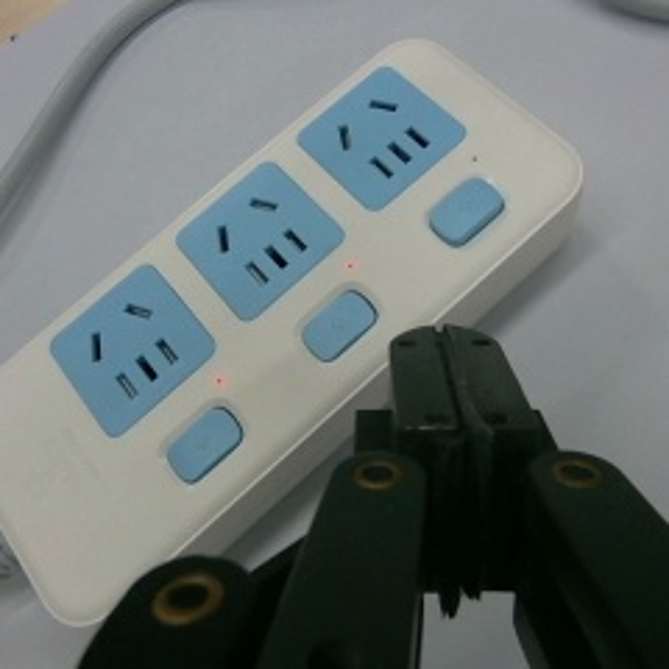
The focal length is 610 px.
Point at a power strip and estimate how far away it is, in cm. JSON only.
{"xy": [277, 319], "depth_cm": 14.9}
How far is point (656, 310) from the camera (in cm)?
16.7
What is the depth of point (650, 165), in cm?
18.1
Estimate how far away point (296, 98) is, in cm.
20.7
